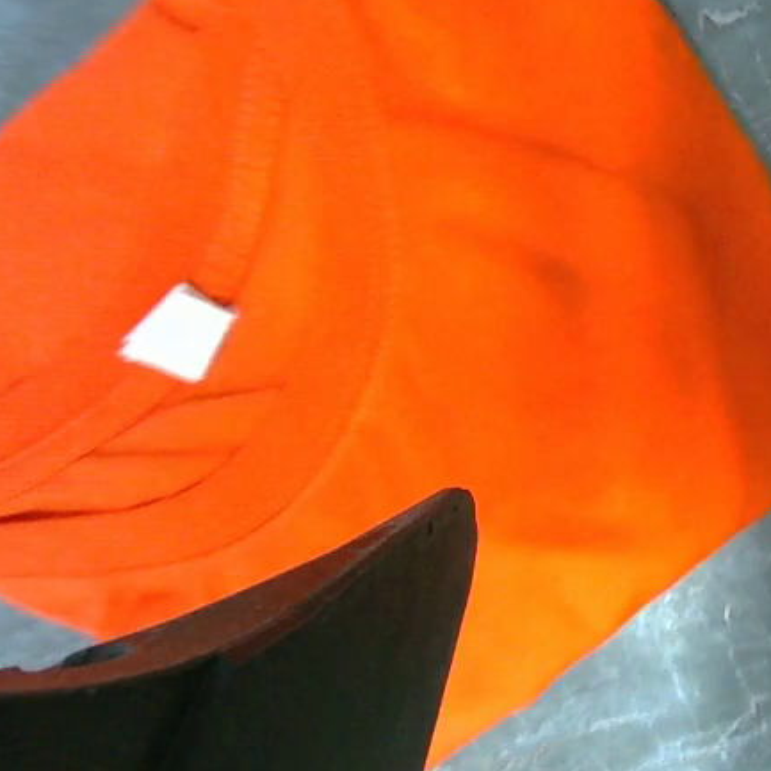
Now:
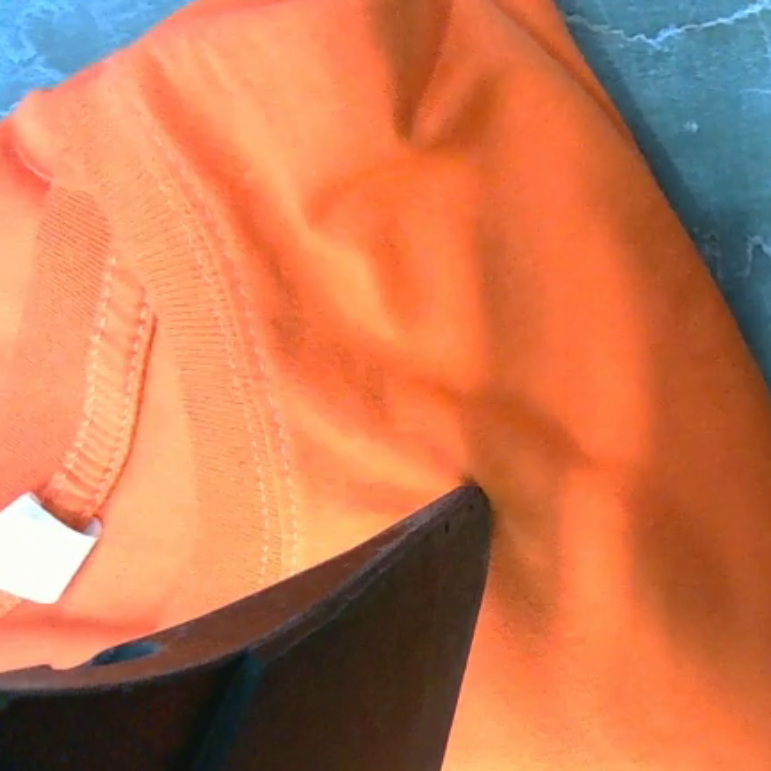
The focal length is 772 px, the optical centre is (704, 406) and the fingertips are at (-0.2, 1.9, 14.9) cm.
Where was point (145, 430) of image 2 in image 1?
[275, 210]
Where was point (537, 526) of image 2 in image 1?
[570, 237]
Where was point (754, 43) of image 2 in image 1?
out of view
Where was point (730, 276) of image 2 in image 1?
[693, 41]
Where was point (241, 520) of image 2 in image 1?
[355, 275]
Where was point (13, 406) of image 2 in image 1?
[166, 213]
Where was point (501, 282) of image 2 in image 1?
[538, 47]
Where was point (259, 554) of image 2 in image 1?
[369, 301]
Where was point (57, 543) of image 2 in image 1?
[203, 327]
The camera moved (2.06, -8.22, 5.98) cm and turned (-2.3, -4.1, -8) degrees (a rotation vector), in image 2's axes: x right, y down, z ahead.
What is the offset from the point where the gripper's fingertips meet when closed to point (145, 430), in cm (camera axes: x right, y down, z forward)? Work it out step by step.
Same point in image 1: (275, 210)
Lens distortion: small
With the camera's turn undone = (275, 210) rotated by (2.3, 4.1, 8) degrees = (372, 131)
Parallax in y = 131 − 430 = -299 px
Pixels from centre = 131 − 406 = -275 px
Depth = (focal length × move down − pixels from centre × move ahead) / parallax = (772 × (-8.22) − (-275) × 5.98) / (-299) = (-6345.84 − (-1644.5)) / (-299) = -4701.34 / (-299) = 15.7 cm
Right of the camera ≈ -11.5 cm
Down from the camera ≈ 0.5 cm
From the fingertips = (right, down, depth) − fingertips = (-11.5, 0.5, 15.7) − (-0.2, 1.9, 14.9) = (-11.3, -1.4, 0.8) cm
Between the fingers? no
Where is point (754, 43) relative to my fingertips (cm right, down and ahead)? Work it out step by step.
Same point in image 1: out of view, so can't triangulate
Depth by eye ≈ 13.2 cm
Right of the camera = (x − centre x) × depth / focal length = (754 − 704) × 13.2 / 772 = 0.9 cm
Down from the camera = (y − centre y) × depth / focal length = (43 − 406) × 13.2 / 772 = -6.2 cm
From the fingertips = (right, down, depth) − fingertips = (0.9, -6.2, 13.2) − (-0.2, 1.9, 14.9) = (1.1, -8.1, -1.7) cm
Between the fingers? no
